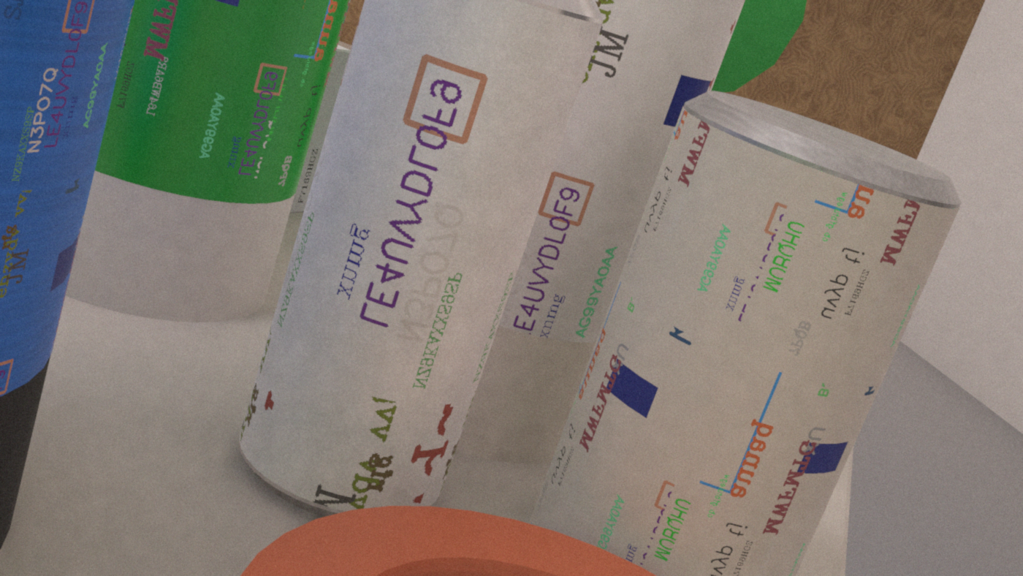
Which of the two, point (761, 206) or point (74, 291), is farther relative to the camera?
point (74, 291)

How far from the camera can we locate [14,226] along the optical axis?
200 mm

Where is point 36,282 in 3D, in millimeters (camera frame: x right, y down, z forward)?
(-82, -1, 212)

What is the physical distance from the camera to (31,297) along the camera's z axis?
212mm

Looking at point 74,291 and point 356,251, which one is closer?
point 356,251

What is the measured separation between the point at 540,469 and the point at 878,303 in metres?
0.130

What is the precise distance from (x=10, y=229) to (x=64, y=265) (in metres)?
0.023

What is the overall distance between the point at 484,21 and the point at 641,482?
107 mm

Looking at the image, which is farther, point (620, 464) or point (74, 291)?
point (74, 291)

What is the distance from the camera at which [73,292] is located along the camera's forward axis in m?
0.365

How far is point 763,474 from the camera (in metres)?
0.269

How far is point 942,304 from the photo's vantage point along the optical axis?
4068 millimetres

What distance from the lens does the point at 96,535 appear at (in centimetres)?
25.5

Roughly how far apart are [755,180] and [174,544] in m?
0.145

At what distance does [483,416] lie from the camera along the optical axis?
34.9 centimetres

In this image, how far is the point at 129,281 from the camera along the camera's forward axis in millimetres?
364

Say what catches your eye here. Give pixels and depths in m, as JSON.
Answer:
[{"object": "can", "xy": [744, 341], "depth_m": 0.261}]

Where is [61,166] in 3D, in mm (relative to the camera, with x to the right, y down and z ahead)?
(-76, -20, 205)
